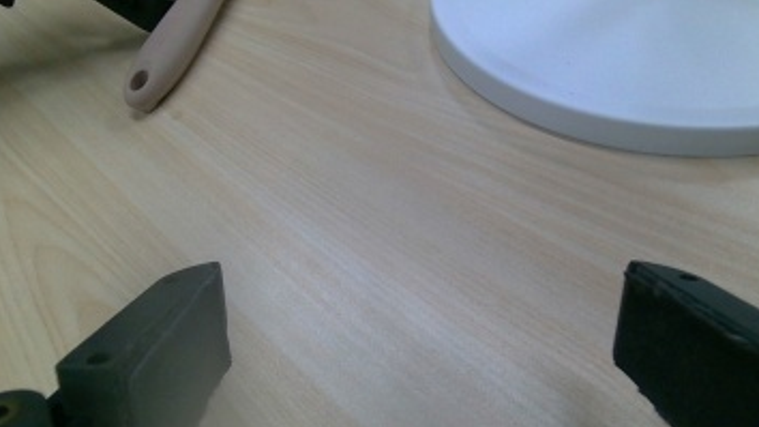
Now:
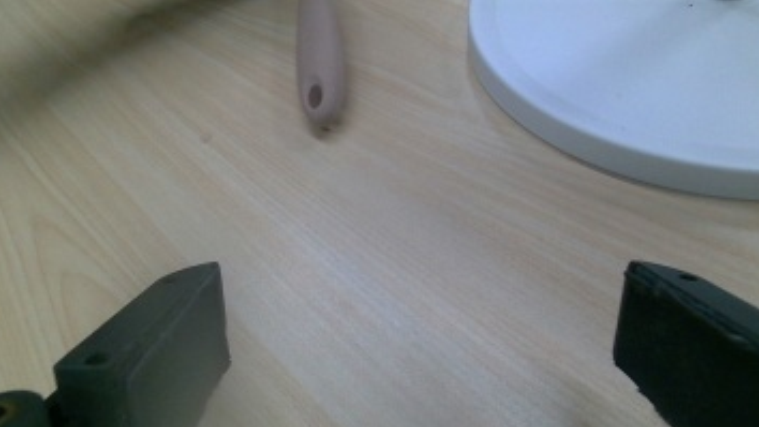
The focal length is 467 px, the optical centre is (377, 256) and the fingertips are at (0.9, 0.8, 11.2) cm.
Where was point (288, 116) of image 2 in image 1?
[255, 91]
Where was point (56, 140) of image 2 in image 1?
[23, 119]
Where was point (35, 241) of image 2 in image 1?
[10, 221]
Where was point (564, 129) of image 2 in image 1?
[520, 97]
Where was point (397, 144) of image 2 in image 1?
[360, 115]
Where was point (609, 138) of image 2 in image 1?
[562, 103]
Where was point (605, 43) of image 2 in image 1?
[557, 15]
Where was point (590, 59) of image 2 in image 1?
[543, 30]
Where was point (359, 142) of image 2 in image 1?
[323, 114]
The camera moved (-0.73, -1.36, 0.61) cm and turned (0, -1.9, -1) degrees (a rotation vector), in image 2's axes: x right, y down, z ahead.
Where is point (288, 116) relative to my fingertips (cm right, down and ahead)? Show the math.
Match in image 1: (255, 91)
Lens distortion: small
Corrected for the turn = (255, 91) rotated by (0, 1.9, 1) degrees = (274, 90)
Parallax in y = 90 − 116 = -26 px
Pixels from centre = 90 − 256 = -166 px
Depth = (focal length × move down − pixels from centre × move ahead) ÷ parallax = (467 × (-1.36) − (-166) × 0.61) ÷ (-26) = (-635.12 − (-101.26)) ÷ (-26) = -533.86 ÷ (-26) = 20.5 cm
Right of the camera = (x − centre x) × depth ÷ focal length = (288 − 377) × 20.5 ÷ 467 = -3.9 cm
Down from the camera = (y − centre y) × depth ÷ focal length = (116 − 256) × 20.5 ÷ 467 = -6.1 cm
From the fingertips = (right, down, depth) − fingertips = (-3.9, -6.1, 20.5) − (0.9, 0.8, 11.2) = (-4.8, -6.9, 9.3) cm
Would closing now pinch that exact spot? no
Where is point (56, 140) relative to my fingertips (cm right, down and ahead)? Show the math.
Match in image 1: (23, 119)
Lens distortion: small
Corrected for the turn = (23, 119) rotated by (0, 1.9, 1) degrees = (49, 116)
Parallax in y = 116 − 140 = -24 px
Pixels from centre = 116 − 256 = -140 px
Depth = (focal length × move down − pixels from centre × move ahead) ÷ parallax = (467 × (-1.36) − (-140) × 0.61) ÷ (-24) = (-635.12 − (-85.4)) ÷ (-24) = -549.72 ÷ (-24) = 22.9 cm
Right of the camera ≈ -15.9 cm
Down from the camera ≈ -5.8 cm
From the fingertips = (right, down, depth) − fingertips = (-15.9, -5.8, 22.9) − (0.9, 0.8, 11.2) = (-16.8, -6.6, 11.7) cm
Would closing now pinch that exact spot? no
